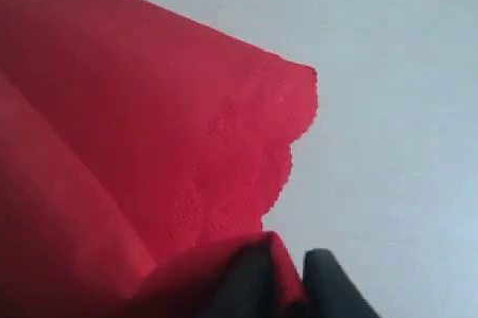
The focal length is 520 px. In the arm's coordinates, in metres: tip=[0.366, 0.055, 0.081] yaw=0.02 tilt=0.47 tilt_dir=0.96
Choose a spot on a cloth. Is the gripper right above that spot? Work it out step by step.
Cloth: pixel (105, 142)
Spot straight below the gripper: (219, 233)
Offset right in the picture ~ -0.041 m
Offset up in the picture ~ 0.035 m
Picture right, in the arm's axes = (cos(yaw), sin(yaw)) = (cos(0.02), sin(0.02)) = (1.000, 0.020)
Picture up, in the arm's axes = (-sin(yaw), cos(yaw)) = (-0.020, 1.000)
Move = offset right * picture right + offset up * picture up = -0.041 * (1.000, 0.020) + 0.035 * (-0.020, 1.000) = (-0.042, 0.034) m
New position = tip + move = (0.366, 0.055) + (-0.042, 0.034) = (0.324, 0.089) m
Length of the move = sqrt((-0.042)**2 + 0.034**2) = 0.054 m
Lined up (within 0.02 m)? 0.054 >= 0.02, so no
